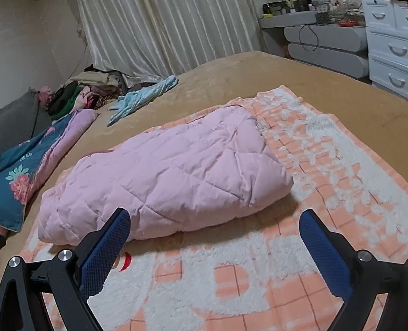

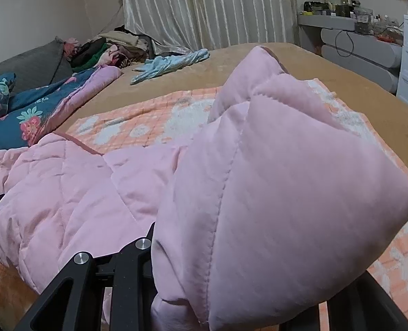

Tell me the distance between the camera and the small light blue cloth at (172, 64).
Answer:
108.5 centimetres.
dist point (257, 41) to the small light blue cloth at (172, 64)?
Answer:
180.8 centimetres.
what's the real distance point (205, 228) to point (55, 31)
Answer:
279.3 centimetres.
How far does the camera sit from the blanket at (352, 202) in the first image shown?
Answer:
24.3 centimetres.
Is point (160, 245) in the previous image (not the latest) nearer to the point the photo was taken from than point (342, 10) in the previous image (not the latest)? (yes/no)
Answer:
Yes.
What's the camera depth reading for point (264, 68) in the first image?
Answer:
92.0 centimetres.
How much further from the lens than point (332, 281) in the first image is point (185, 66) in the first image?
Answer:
245.6 centimetres.
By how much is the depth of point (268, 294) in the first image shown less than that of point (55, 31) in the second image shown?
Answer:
137.6 centimetres.
